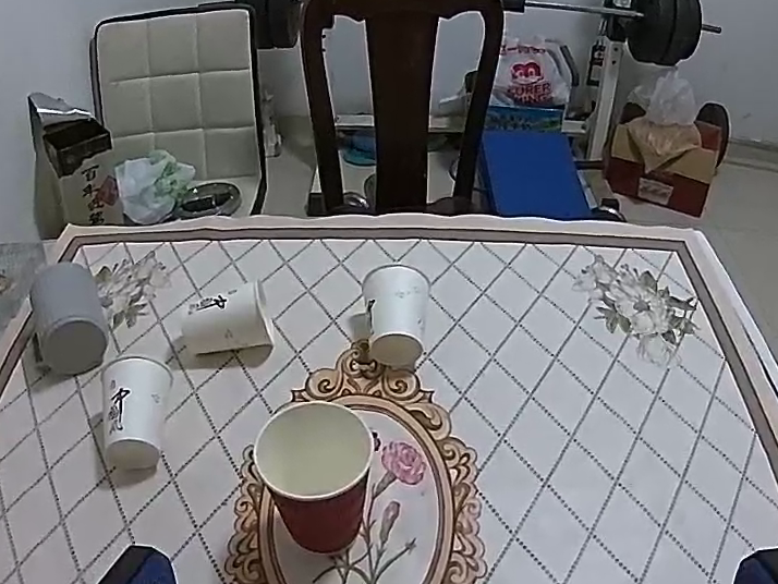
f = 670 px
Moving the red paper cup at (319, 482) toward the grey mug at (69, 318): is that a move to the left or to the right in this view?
Left
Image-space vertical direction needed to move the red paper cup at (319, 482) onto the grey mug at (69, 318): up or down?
Up
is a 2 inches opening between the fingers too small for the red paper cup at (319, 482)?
Yes
